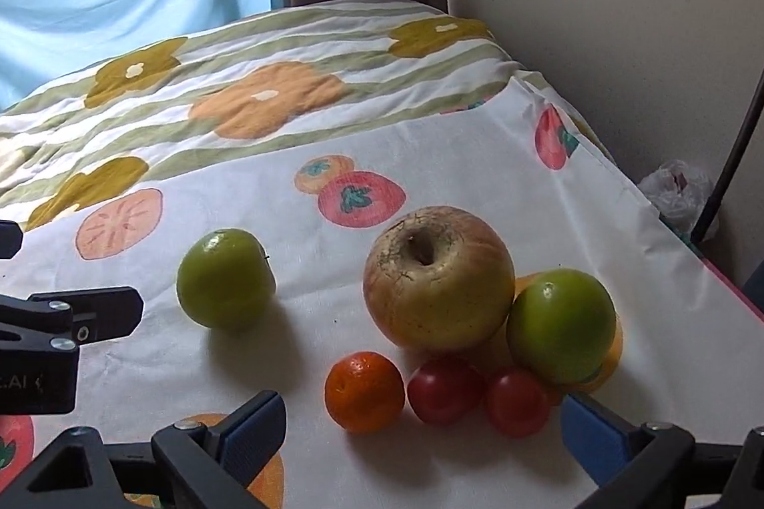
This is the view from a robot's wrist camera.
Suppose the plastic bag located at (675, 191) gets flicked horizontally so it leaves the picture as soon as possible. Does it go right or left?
Right.

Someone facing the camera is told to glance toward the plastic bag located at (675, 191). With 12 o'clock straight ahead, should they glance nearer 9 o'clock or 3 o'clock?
9 o'clock.

